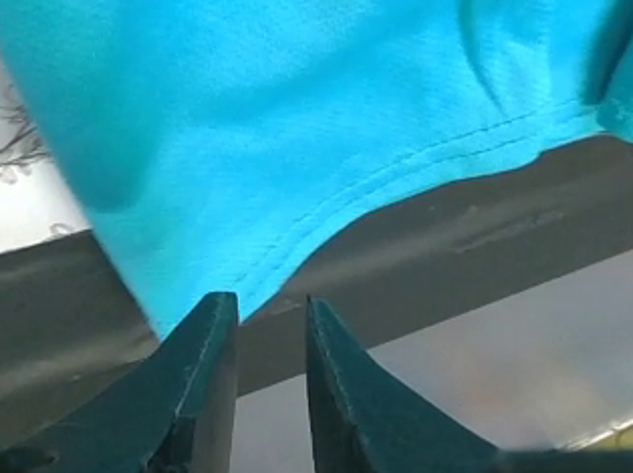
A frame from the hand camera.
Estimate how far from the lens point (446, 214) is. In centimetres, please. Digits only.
26.6
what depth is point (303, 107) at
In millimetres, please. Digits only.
176
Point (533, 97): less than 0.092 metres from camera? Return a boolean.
False
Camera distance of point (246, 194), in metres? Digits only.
0.186
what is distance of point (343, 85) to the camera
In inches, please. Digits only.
6.9
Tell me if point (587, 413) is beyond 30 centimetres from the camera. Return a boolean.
True
